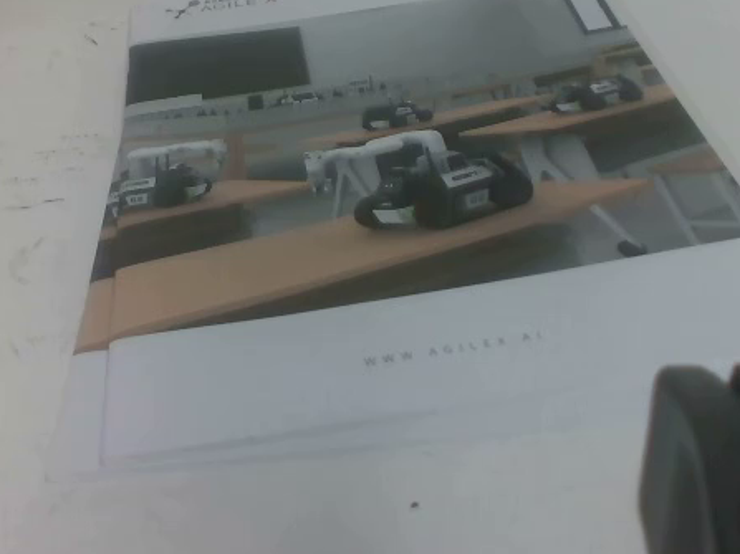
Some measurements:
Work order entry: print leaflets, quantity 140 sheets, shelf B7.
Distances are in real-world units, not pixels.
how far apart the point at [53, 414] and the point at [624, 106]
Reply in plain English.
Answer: About 23.8 centimetres, straight-line.
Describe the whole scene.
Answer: A printed brochure lies on a whitish surface with a few dark marks. Its picture shows small dark robots, some with white arms, on wooden-topped tables in a room. A blurry dark gripper part shows at the lower right.
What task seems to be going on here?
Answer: The gripper seems to be held over a printed brochure, perhaps to pick it up or move it.
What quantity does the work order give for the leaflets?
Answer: 140 sheets
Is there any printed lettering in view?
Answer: Yes, there is.
